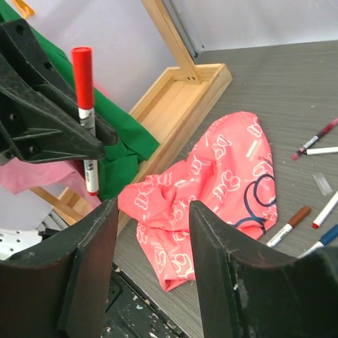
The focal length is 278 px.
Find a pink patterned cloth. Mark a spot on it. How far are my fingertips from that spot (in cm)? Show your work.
Where the fingertips would meet: at (152, 205), depth ≈ 14.9 cm
Pink patterned cloth: at (217, 190), depth ≈ 49.0 cm
Forward = object depth - fingertip depth = 49.0 - 14.9 = 34.1 cm
Right of the fingertips ≈ 10.9 cm
Down from the fingertips ≈ 1.5 cm
Total distance = √(forward² + right² + down²) = √(34.1² + 10.9² + 1.5²) = 35.8 cm
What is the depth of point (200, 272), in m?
0.12
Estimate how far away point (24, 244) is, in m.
0.48
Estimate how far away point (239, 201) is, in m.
0.47
